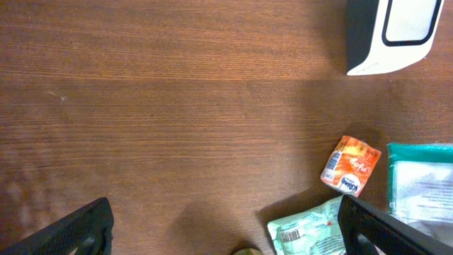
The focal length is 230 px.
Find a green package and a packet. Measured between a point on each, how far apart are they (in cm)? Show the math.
Green package: at (306, 233), depth ≈ 30.9 cm
Packet: at (354, 158), depth ≈ 32.1 cm
Gap in the image plane ≈ 12.4 cm
Depth gap = 32.1 − 30.9 = 1.2 cm
Total distance = √(gap in the image plane² + depth gap²) = √(12.4² + 1.2²) = 12.5 cm
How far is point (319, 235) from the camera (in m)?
0.31
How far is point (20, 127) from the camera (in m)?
0.27
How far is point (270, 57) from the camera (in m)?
0.32
